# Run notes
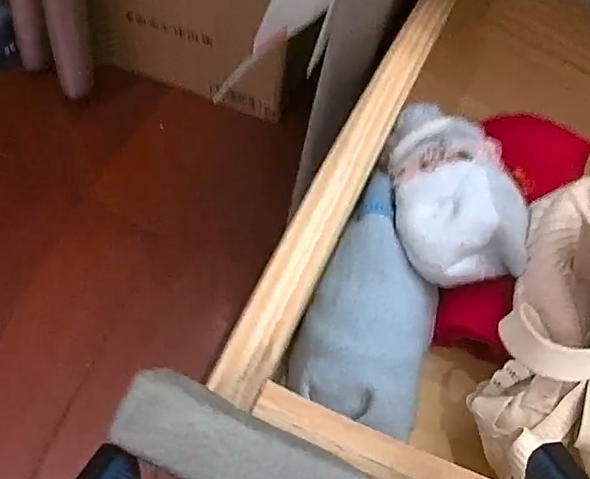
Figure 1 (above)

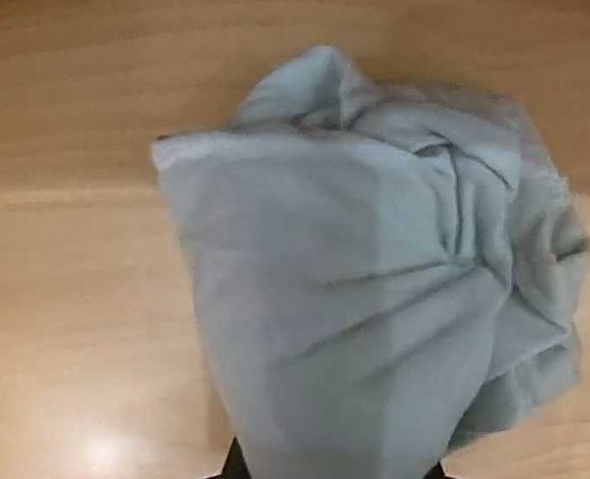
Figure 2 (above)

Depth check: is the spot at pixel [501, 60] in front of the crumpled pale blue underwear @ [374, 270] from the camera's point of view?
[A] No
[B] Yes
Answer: A
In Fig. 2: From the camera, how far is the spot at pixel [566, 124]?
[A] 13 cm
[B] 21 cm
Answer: A
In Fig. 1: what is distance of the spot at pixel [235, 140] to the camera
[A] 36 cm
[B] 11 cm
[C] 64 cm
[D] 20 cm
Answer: C
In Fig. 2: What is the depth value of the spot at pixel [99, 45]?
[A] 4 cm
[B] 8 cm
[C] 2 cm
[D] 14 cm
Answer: D
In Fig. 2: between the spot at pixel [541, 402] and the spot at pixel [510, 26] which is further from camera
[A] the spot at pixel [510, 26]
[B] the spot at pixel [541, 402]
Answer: A
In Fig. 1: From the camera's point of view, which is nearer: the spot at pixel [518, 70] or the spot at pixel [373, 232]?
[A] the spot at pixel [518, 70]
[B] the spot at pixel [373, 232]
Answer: B
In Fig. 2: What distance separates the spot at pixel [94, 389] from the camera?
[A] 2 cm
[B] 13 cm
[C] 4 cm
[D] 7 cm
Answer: B
